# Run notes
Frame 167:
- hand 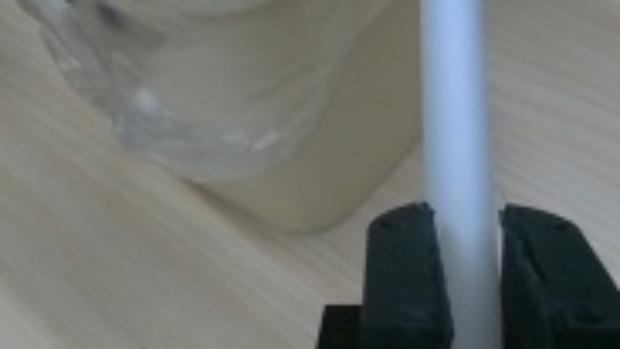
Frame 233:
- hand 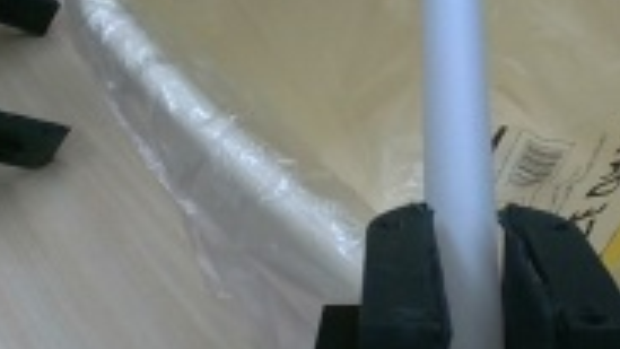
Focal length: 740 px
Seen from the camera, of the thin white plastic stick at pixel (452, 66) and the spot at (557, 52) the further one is the spot at (557, 52).
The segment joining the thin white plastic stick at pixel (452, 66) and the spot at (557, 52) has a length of 16.8 cm.
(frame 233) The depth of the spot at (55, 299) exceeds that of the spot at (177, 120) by 14.2 cm.
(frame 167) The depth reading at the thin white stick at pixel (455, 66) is 12.6 cm.
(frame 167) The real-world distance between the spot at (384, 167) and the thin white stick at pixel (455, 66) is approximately 19.8 cm.
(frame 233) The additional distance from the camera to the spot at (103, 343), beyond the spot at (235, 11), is 6.0 cm.
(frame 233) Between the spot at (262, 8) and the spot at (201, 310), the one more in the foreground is the spot at (262, 8).
